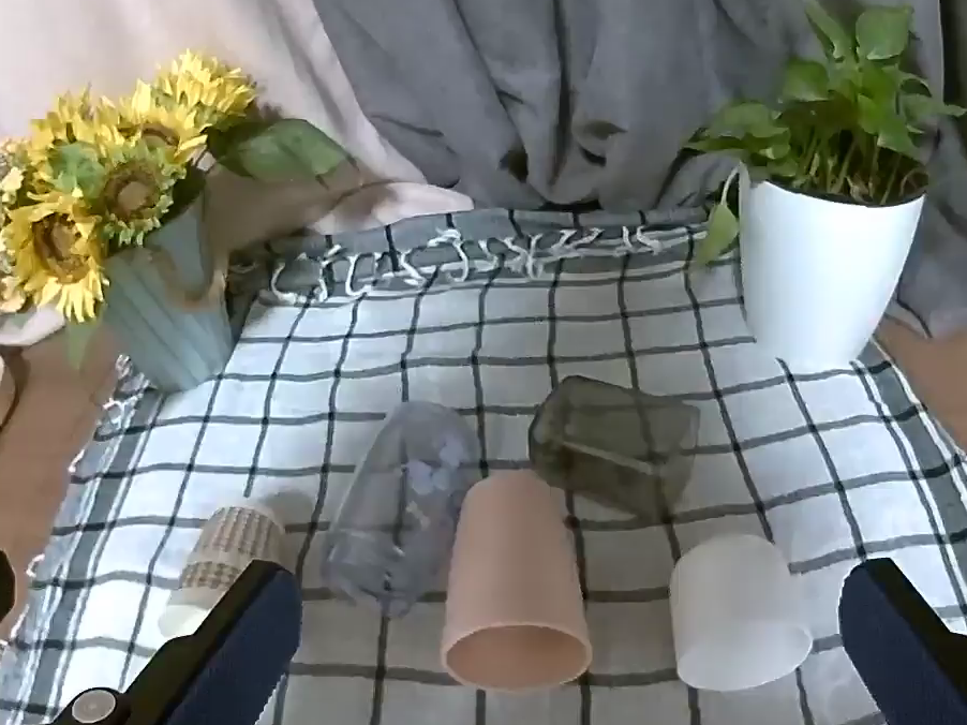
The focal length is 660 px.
Which side of the white cup at (741, 633) needs a block so the pink cup at (515, 600) can't slide sideways into it, right or left, from the camera's view?
1) right
2) left
2)
Sweeping your eyes across this photo in one direction, from which side, right or left, should you start so that the white cup at (741, 633) is seen before the pink cup at (515, 600)?
1) left
2) right
2)
